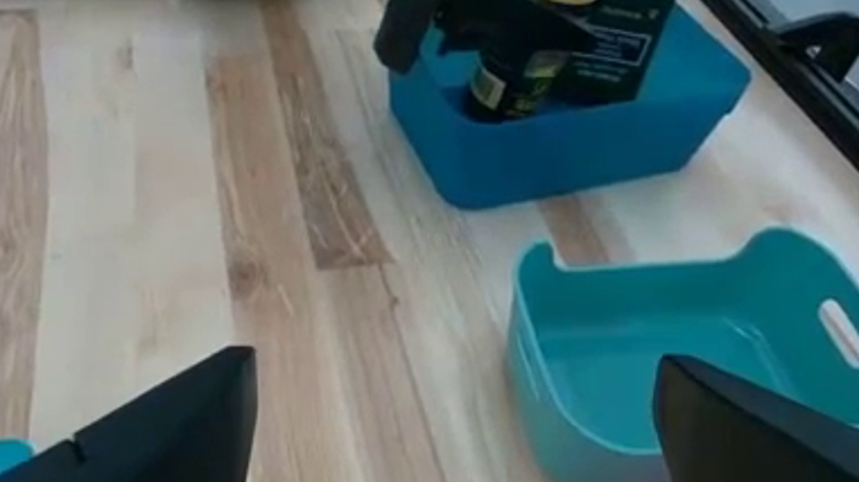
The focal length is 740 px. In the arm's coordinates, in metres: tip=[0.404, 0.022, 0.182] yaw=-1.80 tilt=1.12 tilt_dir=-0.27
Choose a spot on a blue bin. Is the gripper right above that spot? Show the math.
Blue bin: pixel (554, 152)
Spot straight below the gripper: below the picture
Error right in the picture ≈ 0.090 m
Error up in the picture ≈ 0.249 m
Picture right, in the arm's axes = (cos(yaw), sin(yaw)) = (cos(-1.80), sin(-1.80)) = (-0.227, -0.974)
Picture up, in the arm's axes = (-sin(yaw), cos(yaw)) = (0.974, -0.227)
Move = error right × picture right + error up × picture up = 0.090 × (-0.227, -0.974) + 0.249 × (0.974, -0.227) = (0.222, -0.144) m
Target = tip + move = (0.404, 0.022) + (0.222, -0.144) = (0.626, -0.122) m
Length of the move = √(0.222² + (-0.144)²) = 0.265 m
Lined up (within 0.02 m)? 0.265 ≥ 0.02, so no
